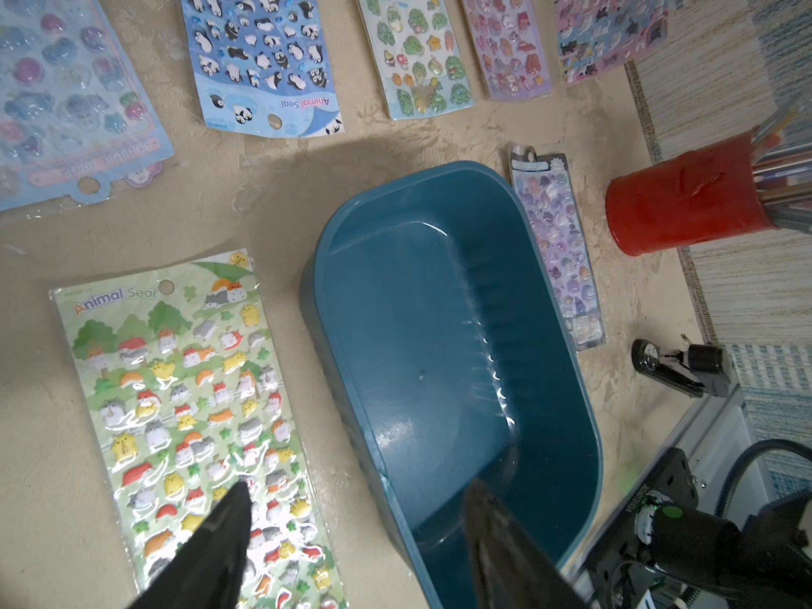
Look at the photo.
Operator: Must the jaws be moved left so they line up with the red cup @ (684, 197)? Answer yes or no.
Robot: No.
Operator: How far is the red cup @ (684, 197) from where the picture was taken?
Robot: 33.5 cm.
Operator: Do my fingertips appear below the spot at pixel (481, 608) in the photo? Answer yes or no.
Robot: No.
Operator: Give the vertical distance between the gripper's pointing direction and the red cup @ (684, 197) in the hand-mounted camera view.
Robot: Up: 1.9 cm.
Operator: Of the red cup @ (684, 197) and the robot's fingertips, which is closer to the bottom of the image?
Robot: The robot's fingertips.
